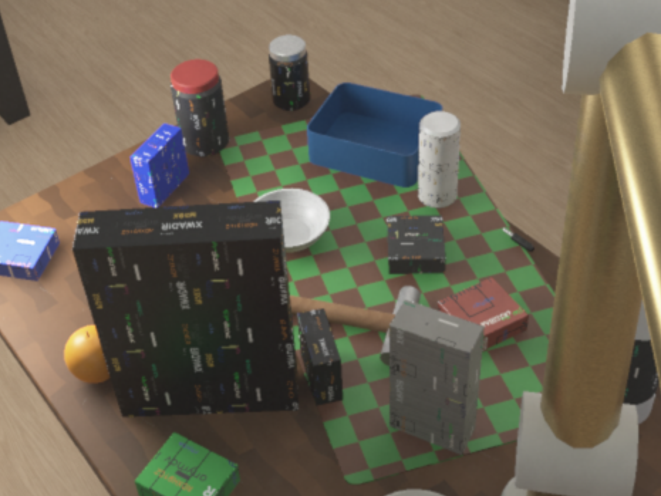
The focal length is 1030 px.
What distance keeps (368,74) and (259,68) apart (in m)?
0.31

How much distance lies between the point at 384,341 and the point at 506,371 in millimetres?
147

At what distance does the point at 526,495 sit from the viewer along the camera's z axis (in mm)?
1076

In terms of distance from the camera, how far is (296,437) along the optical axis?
1.20 m

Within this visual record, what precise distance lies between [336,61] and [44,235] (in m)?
1.63

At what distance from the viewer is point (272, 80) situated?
160.4 centimetres

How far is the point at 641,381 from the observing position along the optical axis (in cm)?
113.2

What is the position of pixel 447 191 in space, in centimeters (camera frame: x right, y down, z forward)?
(15.9, -7.8, 143.1)

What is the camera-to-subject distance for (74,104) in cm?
281.9

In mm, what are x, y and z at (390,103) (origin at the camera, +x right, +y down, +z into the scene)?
(90, -219, 1567)

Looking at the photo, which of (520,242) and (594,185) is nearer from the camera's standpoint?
(594,185)

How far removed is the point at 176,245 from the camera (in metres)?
1.02

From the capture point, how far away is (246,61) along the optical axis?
115.13 inches

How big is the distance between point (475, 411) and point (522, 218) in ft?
4.31

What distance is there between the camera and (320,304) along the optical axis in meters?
1.30
